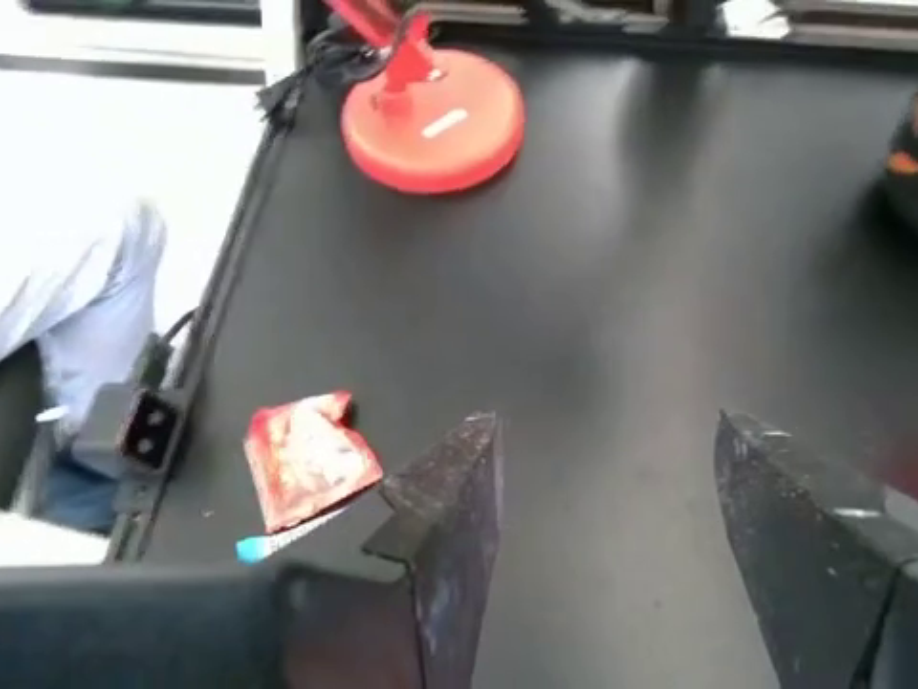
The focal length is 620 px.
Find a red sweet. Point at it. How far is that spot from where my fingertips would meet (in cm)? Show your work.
Where the fingertips would meet: at (609, 447), depth ≈ 10.9 cm
Red sweet: at (312, 460), depth ≈ 37.9 cm
Forward = object depth - fingertip depth = 37.9 - 10.9 = 27.0 cm
Right of the fingertips ≈ -15.5 cm
Down from the fingertips ≈ 5.4 cm
Distance = sqrt(forward^2 + right^2 + down^2) = sqrt(27.0^2 + (-15.5)^2 + 5.4^2) = 31.6 cm
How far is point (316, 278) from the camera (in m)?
0.460
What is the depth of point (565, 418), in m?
0.413
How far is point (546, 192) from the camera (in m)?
0.506
